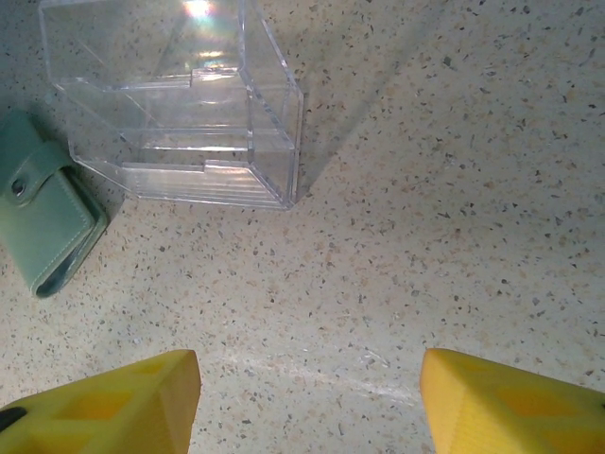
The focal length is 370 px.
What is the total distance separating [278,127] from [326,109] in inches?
1.09

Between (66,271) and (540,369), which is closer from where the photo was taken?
(540,369)

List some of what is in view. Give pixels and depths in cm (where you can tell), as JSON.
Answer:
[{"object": "card holder", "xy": [46, 222], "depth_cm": 23.6}, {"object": "clear box", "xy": [175, 105]}]

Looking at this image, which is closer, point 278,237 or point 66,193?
point 278,237

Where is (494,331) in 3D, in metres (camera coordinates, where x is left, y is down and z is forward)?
(-0.084, 0.044, 0.161)

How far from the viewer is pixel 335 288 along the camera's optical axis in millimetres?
185

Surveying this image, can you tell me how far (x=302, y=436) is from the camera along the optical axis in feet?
0.639

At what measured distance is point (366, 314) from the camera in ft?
0.593

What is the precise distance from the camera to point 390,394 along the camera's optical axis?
0.584 feet

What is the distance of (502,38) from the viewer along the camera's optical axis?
0.155 metres

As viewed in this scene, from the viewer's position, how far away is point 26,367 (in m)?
0.268

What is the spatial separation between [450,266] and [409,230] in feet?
0.079

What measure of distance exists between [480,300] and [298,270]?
0.285 feet

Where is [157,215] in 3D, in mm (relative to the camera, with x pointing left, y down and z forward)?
(88, -9, 221)

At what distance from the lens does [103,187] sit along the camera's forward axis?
0.235 m

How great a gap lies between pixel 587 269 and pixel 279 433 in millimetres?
167

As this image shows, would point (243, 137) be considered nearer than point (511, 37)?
No

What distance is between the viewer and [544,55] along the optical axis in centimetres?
15.1
